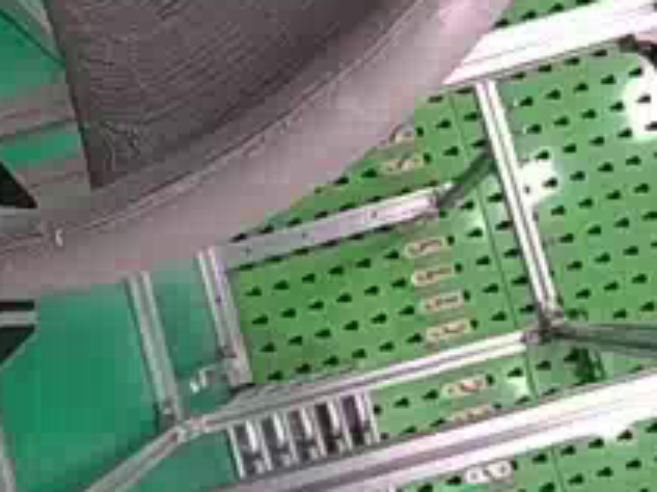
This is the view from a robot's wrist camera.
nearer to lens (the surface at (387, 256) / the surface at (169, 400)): the surface at (169, 400)
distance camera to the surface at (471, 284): 1.174 metres
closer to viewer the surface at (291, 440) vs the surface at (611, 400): the surface at (611, 400)
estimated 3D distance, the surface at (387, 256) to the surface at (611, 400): 0.845 metres
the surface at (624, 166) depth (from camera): 1.189 metres
